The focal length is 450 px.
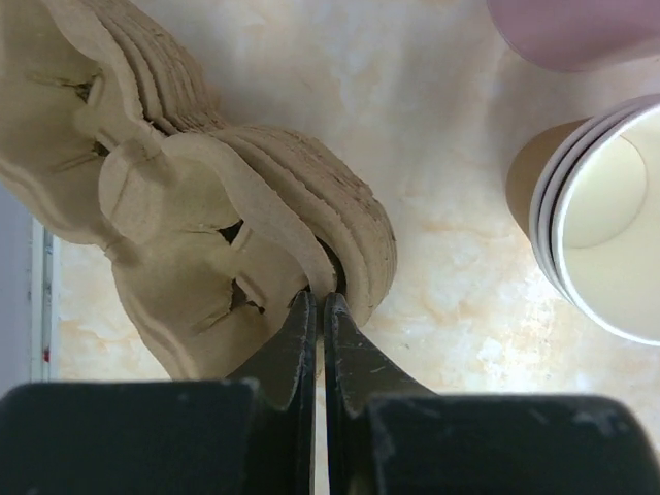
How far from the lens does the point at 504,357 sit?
0.294 m

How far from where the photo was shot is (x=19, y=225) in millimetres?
329

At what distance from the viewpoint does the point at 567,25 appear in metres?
0.188

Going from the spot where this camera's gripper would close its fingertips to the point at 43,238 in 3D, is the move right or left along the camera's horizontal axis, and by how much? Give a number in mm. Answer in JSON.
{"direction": "left", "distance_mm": 208}

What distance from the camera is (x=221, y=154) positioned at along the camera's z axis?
15.0 cm

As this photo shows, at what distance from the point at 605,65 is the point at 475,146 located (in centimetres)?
7.2

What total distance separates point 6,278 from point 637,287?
40.4cm

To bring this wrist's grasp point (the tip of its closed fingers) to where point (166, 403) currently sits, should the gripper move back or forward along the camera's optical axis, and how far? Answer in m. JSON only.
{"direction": "back", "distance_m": 0.116}

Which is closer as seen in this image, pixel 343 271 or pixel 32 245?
pixel 343 271

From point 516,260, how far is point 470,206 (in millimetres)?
45

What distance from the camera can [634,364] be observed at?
0.940ft

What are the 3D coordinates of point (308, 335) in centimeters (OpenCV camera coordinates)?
(-0.5, 2.1, 10.6)

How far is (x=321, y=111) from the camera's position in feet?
0.862

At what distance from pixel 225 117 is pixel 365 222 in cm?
14.8

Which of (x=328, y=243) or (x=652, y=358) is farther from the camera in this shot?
(x=652, y=358)

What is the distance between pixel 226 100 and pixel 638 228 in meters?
0.237

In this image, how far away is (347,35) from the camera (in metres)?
0.250

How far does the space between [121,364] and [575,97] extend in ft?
1.126

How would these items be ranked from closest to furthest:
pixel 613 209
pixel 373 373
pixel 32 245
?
pixel 373 373, pixel 613 209, pixel 32 245

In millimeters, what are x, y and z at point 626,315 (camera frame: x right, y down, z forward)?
(114, 26, 172)

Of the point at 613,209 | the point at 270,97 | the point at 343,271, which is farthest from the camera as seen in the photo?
the point at 270,97

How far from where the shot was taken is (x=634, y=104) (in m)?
0.155

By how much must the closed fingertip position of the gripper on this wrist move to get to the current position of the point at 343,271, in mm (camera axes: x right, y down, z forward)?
(7, -11, 2)

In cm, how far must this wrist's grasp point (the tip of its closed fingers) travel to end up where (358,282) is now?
1.5

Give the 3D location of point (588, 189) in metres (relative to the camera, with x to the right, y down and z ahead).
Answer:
(0.135, -0.031, 0.234)

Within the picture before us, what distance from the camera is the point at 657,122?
18.6 cm
